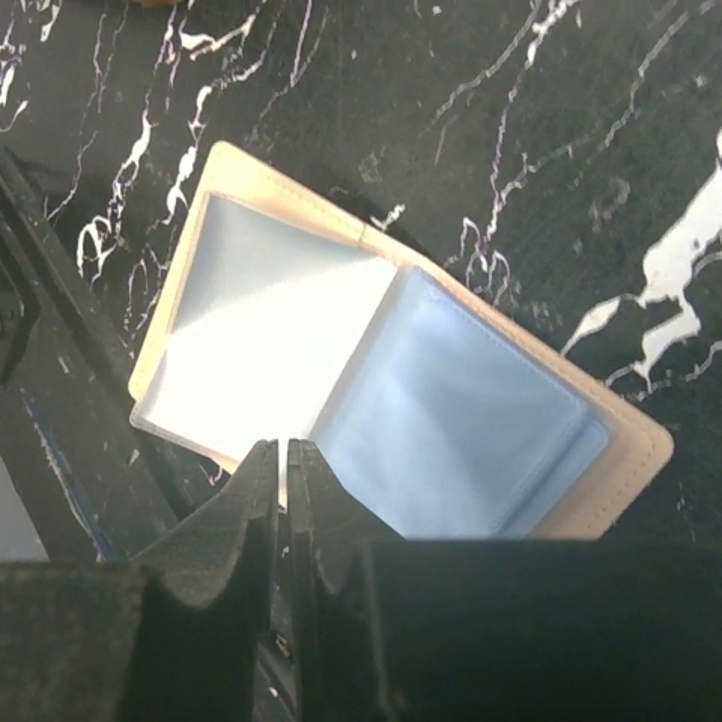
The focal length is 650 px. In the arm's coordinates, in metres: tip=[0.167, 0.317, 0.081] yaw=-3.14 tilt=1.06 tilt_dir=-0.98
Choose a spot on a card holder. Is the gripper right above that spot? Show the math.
Card holder: pixel (459, 436)
Where the gripper would land: (400, 417)
Offset right in the image ≈ 0.018 m
Offset up in the image ≈ -0.003 m
Image right, in the arm's axes = (cos(yaw), sin(yaw)) = (cos(-3.14), sin(-3.14)) = (-1.000, -0.002)
Image up, in the arm's axes = (-sin(yaw), cos(yaw)) = (0.002, -1.000)
Move = offset right * image right + offset up * image up = 0.018 * (-1.000, -0.002) + (-0.003) * (0.002, -1.000) = (-0.018, 0.003) m
New position = tip + move = (0.167, 0.317) + (-0.018, 0.003) = (0.149, 0.320) m
Distance to move = sqrt((-0.018)^2 + 0.003^2) = 0.018 m
Lined up (within 0.02 m)? 0.018 < 0.02, so yes
